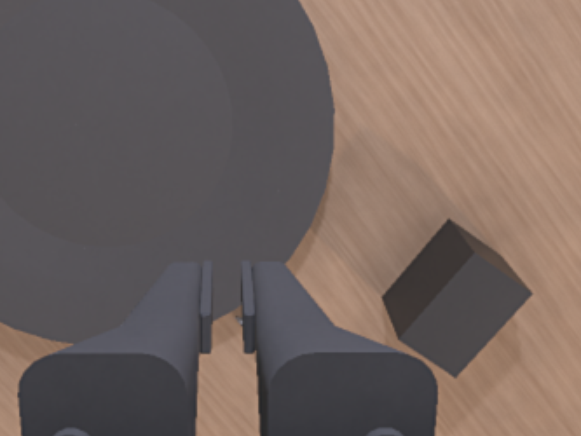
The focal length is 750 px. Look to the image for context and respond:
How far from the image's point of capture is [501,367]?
0.504m

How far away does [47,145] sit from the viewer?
1.407 feet

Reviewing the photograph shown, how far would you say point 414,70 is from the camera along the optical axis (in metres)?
0.432

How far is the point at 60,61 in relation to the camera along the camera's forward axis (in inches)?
16.22

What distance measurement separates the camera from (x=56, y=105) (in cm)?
42.1

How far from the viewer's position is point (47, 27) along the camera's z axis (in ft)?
1.328

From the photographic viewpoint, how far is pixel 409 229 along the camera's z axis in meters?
0.466

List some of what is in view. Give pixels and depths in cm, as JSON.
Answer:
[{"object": "block", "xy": [454, 299], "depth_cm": 42.5}, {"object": "plate", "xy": [91, 103], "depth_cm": 42.2}]

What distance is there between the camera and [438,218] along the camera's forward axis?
46.5 cm
